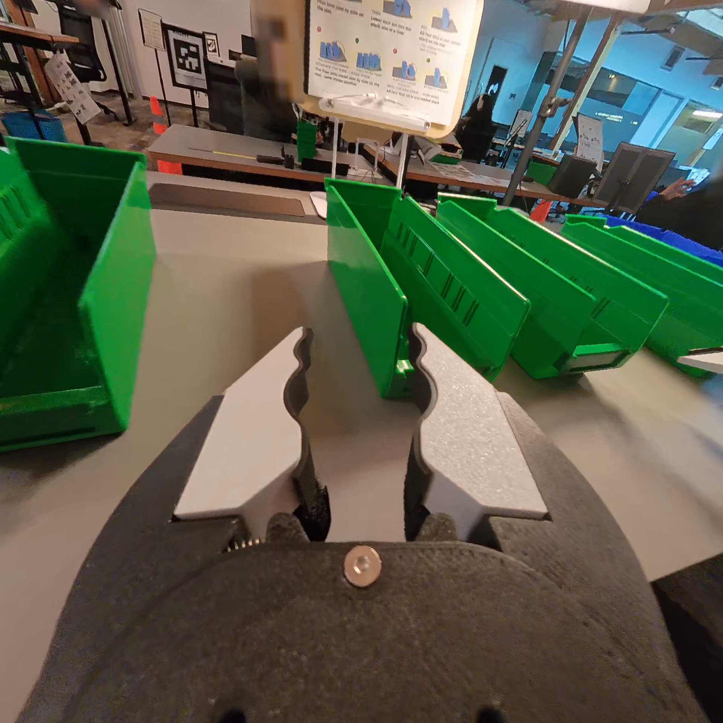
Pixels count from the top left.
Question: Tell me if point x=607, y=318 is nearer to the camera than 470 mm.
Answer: Yep

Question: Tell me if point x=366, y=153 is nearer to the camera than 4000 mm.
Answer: Yep

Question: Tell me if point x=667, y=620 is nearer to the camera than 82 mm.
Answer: Nope

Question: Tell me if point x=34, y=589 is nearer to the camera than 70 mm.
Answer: Nope

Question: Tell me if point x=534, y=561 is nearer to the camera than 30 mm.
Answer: Nope

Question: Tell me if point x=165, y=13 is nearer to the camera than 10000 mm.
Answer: Yep

